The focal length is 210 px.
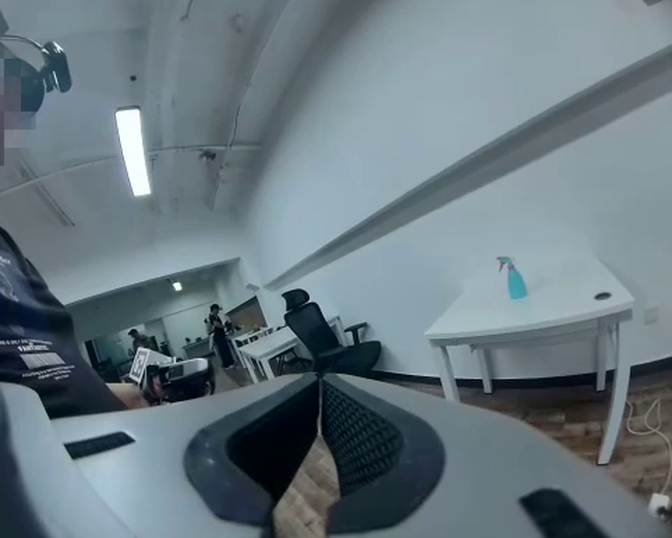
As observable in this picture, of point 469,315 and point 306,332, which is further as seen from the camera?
point 306,332

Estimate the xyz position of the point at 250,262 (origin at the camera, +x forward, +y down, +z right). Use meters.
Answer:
(3.368, -0.109, -1.440)

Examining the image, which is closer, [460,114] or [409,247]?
[460,114]

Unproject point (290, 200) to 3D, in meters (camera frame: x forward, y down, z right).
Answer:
(2.103, -0.722, -0.464)

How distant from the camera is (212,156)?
1870 mm

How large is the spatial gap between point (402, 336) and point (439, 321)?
2.645ft

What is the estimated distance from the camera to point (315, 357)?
1.636 m

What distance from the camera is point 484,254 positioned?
1101 mm

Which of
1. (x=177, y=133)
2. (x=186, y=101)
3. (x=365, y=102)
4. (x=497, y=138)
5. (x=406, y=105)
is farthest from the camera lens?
(x=177, y=133)

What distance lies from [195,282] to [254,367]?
9.142ft

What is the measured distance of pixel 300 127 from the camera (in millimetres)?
1707

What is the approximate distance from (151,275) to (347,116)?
3.228 m

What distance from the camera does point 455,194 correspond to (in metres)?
1.134

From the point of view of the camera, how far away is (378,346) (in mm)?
1778

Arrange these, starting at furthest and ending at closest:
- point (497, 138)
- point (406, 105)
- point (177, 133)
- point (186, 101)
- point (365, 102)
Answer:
point (177, 133)
point (186, 101)
point (365, 102)
point (406, 105)
point (497, 138)

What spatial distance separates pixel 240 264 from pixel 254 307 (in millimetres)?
1227

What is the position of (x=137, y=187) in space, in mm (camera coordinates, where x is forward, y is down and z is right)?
(1582, -873, -2052)

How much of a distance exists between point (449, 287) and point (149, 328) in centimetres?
599.7

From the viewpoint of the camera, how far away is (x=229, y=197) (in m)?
3.094

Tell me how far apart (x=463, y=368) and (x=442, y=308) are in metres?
0.475

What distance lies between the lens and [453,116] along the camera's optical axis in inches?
34.54

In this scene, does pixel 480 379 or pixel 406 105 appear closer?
pixel 406 105

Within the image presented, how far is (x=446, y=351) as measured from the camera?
34.36 inches
